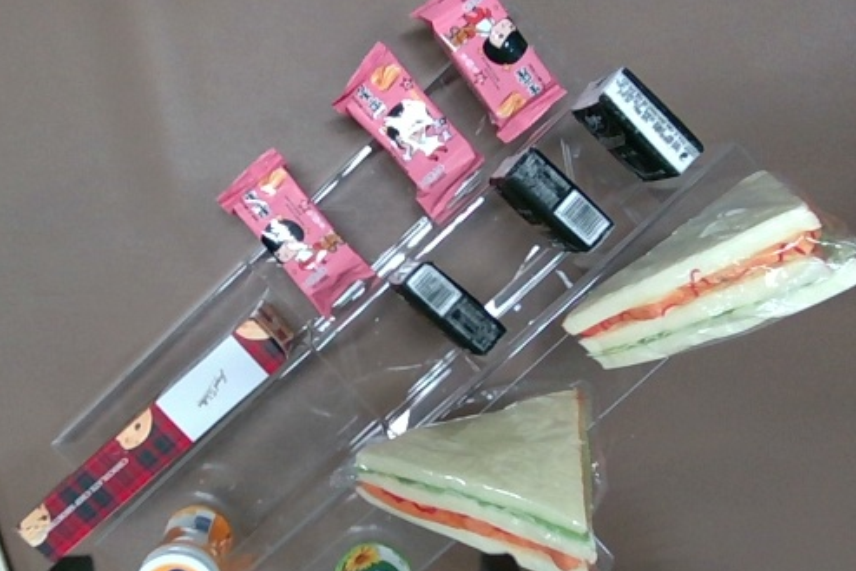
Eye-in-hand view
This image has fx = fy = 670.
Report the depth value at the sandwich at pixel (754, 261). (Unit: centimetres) About 33.3 centimetres
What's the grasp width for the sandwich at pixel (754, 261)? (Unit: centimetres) About 6.8 centimetres
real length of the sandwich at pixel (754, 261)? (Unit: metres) About 0.138 metres
